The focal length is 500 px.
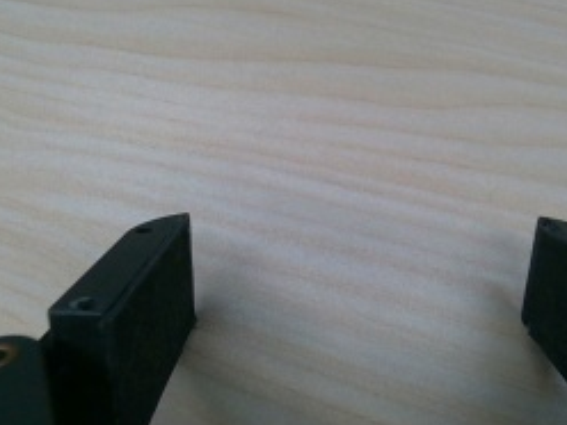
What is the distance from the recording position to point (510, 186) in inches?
4.63

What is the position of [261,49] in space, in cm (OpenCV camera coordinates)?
(-0.6, -4.8, 14.5)

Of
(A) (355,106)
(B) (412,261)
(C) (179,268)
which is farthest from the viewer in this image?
(A) (355,106)

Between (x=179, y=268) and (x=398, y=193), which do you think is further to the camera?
(x=398, y=193)

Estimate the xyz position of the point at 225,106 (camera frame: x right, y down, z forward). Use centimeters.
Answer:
(-1.5, -2.9, 13.4)

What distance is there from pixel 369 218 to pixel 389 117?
31 mm

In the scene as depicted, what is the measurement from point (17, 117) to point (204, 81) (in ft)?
0.166

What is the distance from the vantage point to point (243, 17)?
0.501 feet

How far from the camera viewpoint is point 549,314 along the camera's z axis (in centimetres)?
8.0

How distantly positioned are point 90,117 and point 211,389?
7.9 centimetres

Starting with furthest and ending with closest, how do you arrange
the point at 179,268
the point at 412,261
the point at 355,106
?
the point at 355,106, the point at 412,261, the point at 179,268

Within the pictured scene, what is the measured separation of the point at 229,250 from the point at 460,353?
0.054 m

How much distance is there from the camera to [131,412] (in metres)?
0.067

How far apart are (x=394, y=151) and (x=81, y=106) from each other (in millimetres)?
84

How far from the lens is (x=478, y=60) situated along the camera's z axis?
0.457 ft

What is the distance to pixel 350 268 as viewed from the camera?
0.109m

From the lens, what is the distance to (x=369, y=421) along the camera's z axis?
0.306 ft

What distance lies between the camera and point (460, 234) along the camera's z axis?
11.2 centimetres

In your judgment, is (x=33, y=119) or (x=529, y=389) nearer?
(x=529, y=389)

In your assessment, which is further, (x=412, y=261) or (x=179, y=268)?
(x=412, y=261)

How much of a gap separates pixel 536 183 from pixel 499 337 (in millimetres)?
41

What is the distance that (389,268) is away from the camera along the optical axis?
0.109 meters

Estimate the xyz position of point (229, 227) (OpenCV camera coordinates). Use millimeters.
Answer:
(-12, 3, 116)
